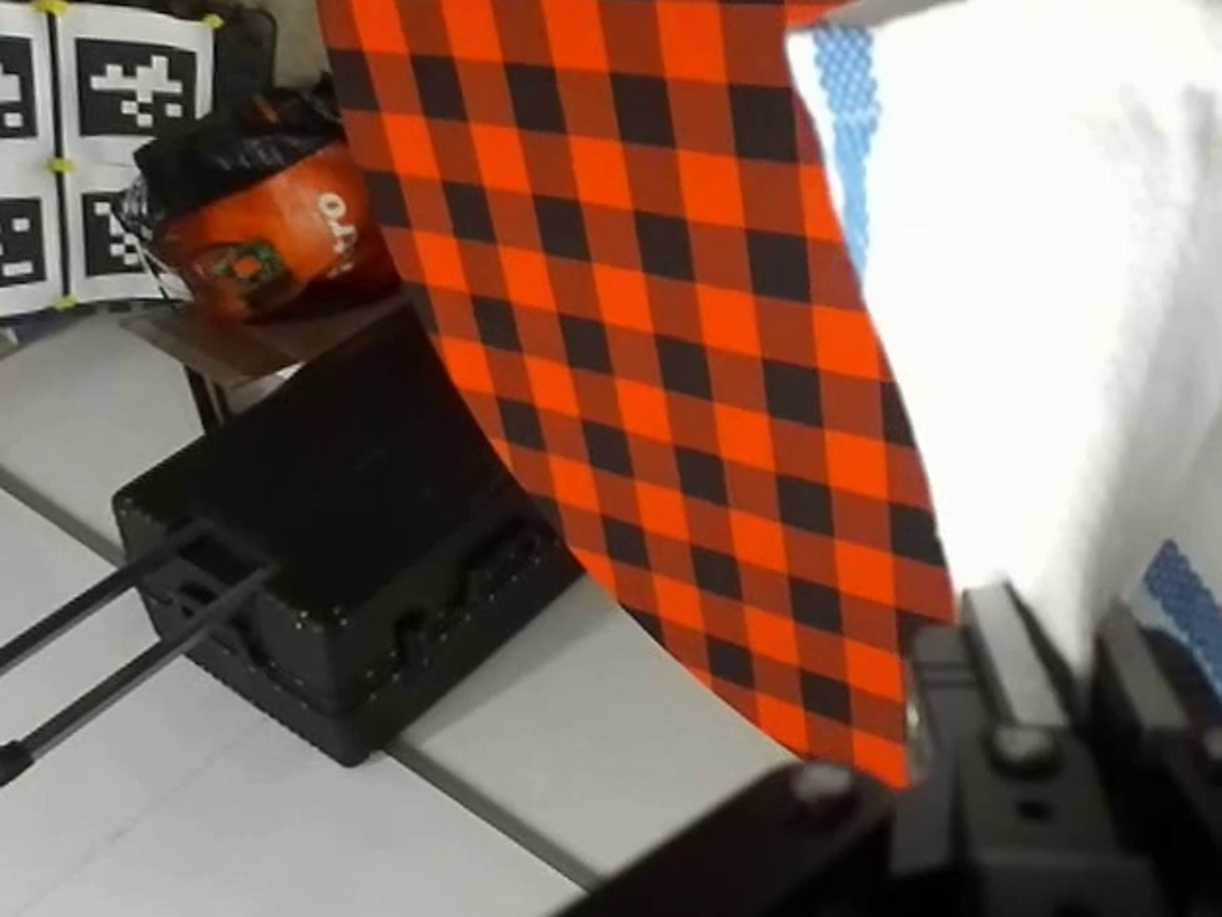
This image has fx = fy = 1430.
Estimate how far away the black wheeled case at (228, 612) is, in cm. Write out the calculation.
Real size ≈ 41.7 cm
Opposite edges: (140, 478), (319, 749)
Size in pixels = √((319 - 140)² + (749 - 478)²) = 325 px
Depth = focal length × real size / size in pixels = 1430 × 41.7 / 325 = 183.5 cm
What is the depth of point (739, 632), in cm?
100.1
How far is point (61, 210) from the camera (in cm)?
214.7
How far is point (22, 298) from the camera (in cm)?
218.3
